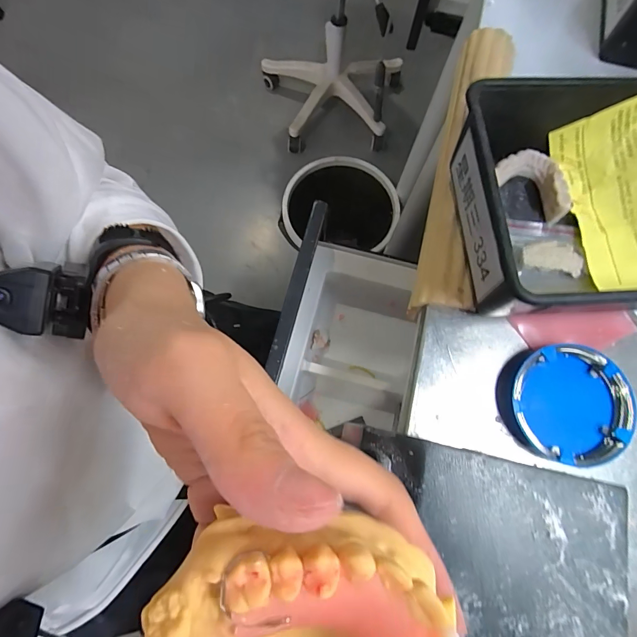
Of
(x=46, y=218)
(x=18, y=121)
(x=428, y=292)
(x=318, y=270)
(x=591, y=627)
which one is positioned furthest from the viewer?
(x=318, y=270)

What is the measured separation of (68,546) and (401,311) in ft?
1.211

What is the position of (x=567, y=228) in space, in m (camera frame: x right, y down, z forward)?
(0.187, -0.068, 0.269)

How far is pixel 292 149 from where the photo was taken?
120.1 cm

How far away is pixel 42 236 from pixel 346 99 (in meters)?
1.220

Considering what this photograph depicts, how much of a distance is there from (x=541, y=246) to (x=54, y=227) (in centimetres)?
32.9

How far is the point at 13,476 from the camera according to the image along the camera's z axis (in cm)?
20.1

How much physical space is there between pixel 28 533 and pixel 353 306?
345 millimetres

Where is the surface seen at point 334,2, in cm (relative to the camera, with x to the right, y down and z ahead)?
(5.8, -111.4, 126.9)

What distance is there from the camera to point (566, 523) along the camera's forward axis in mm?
154

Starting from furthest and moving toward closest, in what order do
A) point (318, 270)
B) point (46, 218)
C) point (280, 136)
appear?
point (280, 136)
point (318, 270)
point (46, 218)

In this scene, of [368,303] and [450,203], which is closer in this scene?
[450,203]

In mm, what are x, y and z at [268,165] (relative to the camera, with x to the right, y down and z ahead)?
(-169, -524, 1231)

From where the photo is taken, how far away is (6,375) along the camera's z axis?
189mm

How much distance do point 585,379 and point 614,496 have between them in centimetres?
11.5

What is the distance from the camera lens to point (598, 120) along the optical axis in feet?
0.854

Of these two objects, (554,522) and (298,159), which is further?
(298,159)

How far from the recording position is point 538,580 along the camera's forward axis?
0.487 ft

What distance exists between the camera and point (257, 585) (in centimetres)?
8.3

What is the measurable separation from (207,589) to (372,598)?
0.132ft

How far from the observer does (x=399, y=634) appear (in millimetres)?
83

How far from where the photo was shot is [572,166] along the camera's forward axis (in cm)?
28.5

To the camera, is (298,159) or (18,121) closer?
(18,121)
